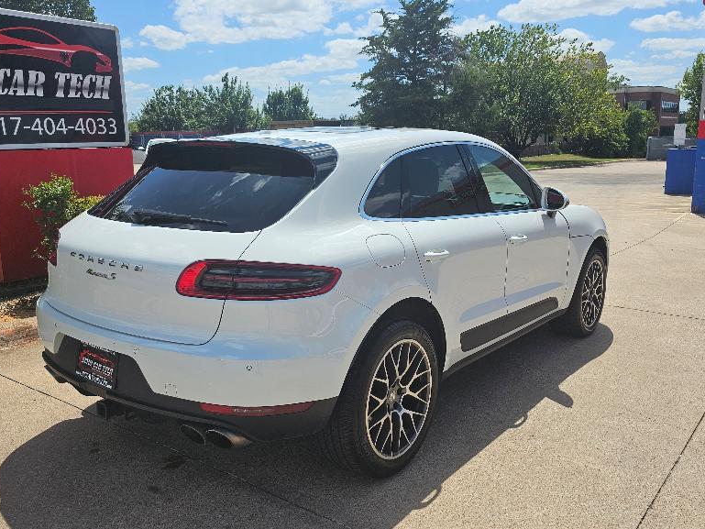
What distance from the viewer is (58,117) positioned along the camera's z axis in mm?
6744

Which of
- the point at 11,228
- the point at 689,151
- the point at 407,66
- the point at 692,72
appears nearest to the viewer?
the point at 11,228

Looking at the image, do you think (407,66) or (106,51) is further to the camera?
(407,66)

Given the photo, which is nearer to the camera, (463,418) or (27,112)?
(463,418)

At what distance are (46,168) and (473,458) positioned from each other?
17.5 ft

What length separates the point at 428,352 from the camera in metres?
3.42

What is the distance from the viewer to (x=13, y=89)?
20.8 feet

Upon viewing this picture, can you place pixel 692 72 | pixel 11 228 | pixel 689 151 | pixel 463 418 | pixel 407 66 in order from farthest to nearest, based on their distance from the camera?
pixel 692 72 → pixel 407 66 → pixel 689 151 → pixel 11 228 → pixel 463 418

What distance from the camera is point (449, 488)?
322 centimetres

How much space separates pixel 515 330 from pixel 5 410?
3268 millimetres

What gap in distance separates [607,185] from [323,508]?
22.4 meters

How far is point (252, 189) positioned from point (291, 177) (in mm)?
197

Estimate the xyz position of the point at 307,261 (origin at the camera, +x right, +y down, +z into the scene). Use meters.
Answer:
(-0.19, -0.01, 2.77)

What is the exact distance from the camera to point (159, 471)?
3.33m

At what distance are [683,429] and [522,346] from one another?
1.64m

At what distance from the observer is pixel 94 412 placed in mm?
3982

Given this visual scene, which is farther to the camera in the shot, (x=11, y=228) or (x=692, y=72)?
(x=692, y=72)

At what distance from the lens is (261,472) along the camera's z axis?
3.33 meters

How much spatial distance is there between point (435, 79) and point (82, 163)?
4292 cm

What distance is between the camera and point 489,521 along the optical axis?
2.94 metres

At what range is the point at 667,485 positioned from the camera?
324 cm

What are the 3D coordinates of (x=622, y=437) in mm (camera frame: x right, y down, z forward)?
(1514, 974, 3733)

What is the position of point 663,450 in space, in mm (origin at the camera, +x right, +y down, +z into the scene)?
(1675, 1003, 3586)
